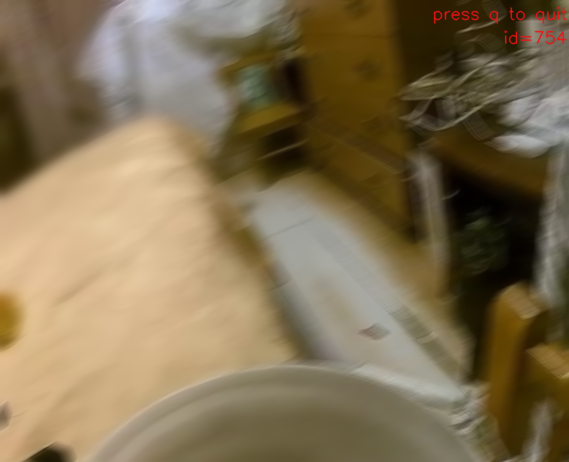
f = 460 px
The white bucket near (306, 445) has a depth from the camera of 273 millimeters.
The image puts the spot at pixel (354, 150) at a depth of 1550 millimeters.
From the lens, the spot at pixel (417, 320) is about 1086 millimeters away.
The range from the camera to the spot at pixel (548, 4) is 996 millimeters.
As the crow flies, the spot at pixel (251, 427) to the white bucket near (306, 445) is 40 millimeters.
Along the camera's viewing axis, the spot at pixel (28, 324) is 511 millimeters out.
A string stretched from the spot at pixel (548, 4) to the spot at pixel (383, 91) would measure 529 millimeters.
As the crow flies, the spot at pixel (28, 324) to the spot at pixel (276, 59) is 1830 millimeters.
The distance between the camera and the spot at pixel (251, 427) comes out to 268 millimeters.
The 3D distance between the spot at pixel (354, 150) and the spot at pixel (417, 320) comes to 688 millimeters.
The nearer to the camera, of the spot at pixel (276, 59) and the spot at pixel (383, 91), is the spot at pixel (383, 91).
